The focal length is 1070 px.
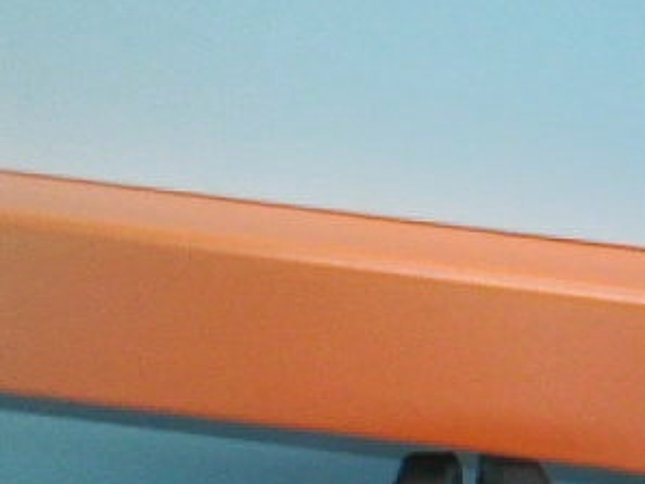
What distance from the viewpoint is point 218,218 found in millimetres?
124

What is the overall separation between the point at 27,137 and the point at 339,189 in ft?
0.140

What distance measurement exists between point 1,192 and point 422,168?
5.0 cm

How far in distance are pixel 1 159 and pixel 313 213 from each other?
45 mm

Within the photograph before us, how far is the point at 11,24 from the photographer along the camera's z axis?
0.148m

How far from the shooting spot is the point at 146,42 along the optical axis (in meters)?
0.144

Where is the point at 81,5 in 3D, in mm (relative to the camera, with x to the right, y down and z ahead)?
(-30, -30, 144)

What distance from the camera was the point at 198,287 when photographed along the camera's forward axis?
112 mm

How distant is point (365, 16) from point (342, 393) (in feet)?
0.163

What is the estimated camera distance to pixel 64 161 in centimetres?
14.9

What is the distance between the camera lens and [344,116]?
13.9 cm

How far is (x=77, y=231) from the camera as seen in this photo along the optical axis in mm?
113

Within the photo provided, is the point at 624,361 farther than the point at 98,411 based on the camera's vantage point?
No

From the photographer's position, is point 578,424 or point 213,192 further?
point 213,192

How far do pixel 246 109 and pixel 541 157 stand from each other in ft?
0.127

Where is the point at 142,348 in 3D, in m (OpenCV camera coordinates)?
(-0.019, 0.011, 0.118)

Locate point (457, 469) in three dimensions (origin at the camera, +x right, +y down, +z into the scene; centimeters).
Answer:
(1.4, 2.4, 11.0)

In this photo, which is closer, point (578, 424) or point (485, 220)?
point (578, 424)

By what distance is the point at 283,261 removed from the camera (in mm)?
109

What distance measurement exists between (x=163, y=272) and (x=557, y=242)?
0.156ft

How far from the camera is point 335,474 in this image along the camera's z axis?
143 millimetres
